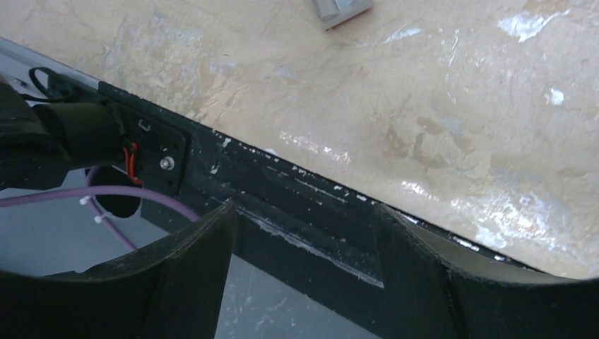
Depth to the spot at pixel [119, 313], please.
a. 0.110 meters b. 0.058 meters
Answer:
b
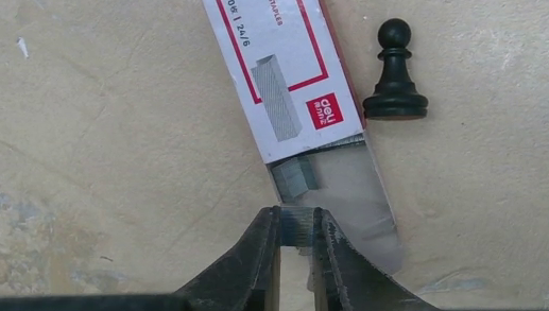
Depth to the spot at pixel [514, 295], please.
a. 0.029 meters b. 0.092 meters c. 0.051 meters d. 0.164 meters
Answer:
d
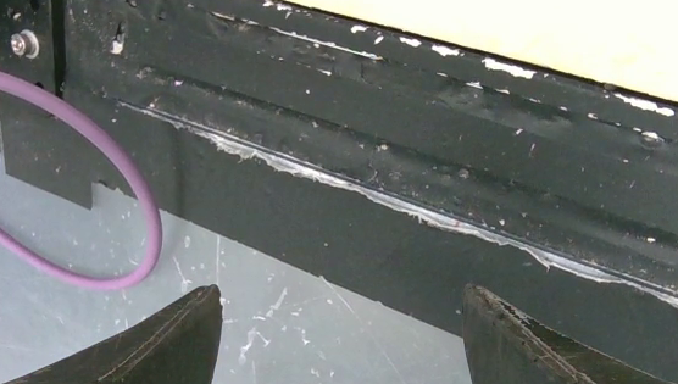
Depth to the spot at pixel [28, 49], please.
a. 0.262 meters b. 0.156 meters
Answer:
a
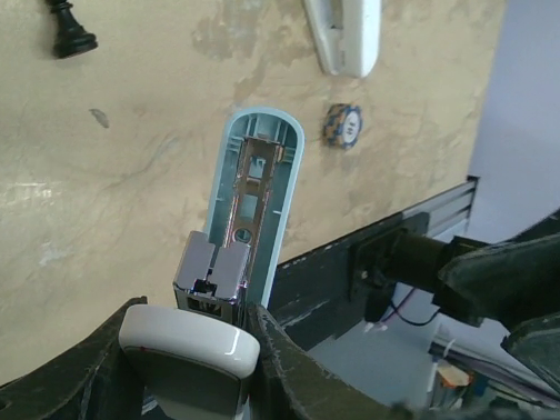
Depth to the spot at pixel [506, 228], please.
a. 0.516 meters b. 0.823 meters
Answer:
b
